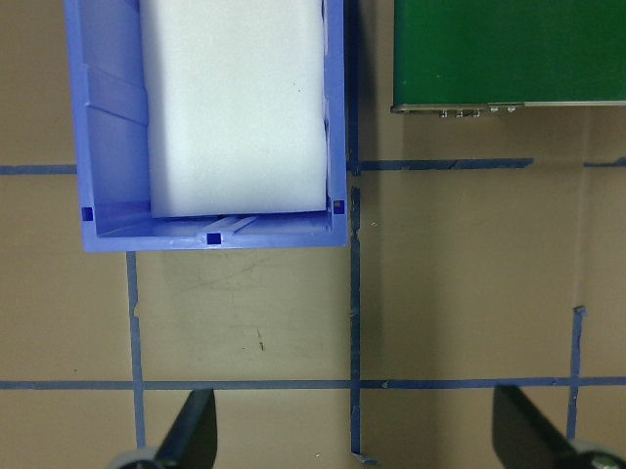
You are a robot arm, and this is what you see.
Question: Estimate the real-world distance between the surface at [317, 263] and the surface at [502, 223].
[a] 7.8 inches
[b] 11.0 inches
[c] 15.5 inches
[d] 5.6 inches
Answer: a

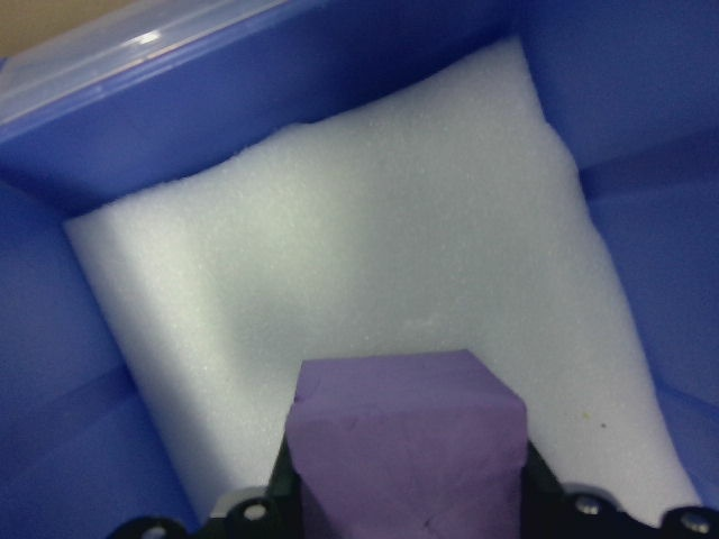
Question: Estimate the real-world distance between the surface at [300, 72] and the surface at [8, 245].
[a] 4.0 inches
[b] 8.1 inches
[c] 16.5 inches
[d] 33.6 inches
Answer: a

